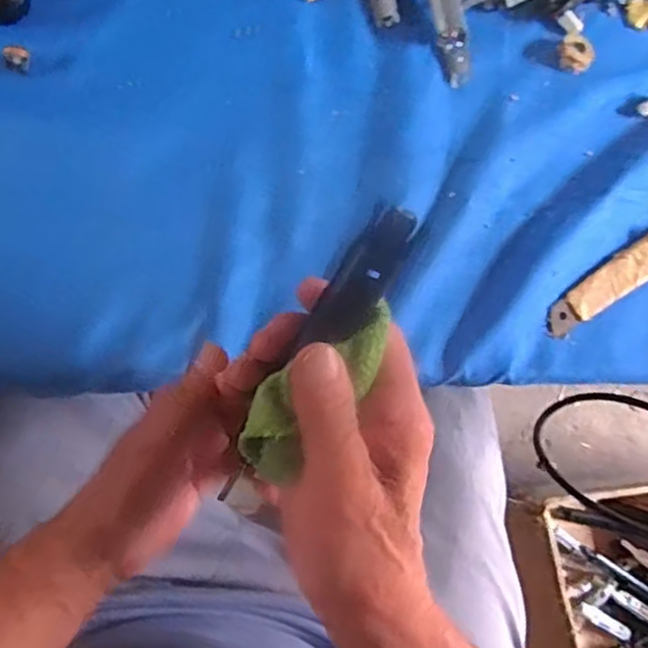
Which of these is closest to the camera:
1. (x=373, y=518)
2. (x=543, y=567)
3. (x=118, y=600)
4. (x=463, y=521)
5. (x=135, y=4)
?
(x=373, y=518)

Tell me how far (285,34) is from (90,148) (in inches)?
5.93

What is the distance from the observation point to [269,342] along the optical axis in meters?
0.285

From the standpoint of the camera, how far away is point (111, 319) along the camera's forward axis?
38.5 cm

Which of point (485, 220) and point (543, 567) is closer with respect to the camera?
point (485, 220)

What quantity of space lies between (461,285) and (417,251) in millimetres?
33

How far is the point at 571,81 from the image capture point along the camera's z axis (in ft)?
1.485

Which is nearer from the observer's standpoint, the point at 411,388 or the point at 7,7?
the point at 411,388

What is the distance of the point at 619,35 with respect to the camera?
464mm

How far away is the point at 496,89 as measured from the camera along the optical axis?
0.446 m

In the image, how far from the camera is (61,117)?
0.405 meters

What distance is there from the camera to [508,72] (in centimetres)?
45.0

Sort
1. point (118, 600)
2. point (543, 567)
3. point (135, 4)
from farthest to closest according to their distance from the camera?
point (543, 567) → point (135, 4) → point (118, 600)

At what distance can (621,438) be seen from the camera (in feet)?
3.364

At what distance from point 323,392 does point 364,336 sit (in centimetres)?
2.8

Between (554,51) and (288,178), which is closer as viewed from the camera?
(288,178)

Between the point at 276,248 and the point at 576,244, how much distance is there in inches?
7.08

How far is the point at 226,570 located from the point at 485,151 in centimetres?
31.6

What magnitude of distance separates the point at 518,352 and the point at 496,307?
29 mm

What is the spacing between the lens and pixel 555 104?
447mm

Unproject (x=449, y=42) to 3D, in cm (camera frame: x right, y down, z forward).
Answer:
(8.0, -18.3, 44.3)

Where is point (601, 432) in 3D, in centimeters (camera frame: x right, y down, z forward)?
(40.2, 15.9, 103.9)

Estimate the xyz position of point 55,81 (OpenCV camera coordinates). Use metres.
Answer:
(-0.174, -0.158, 0.412)
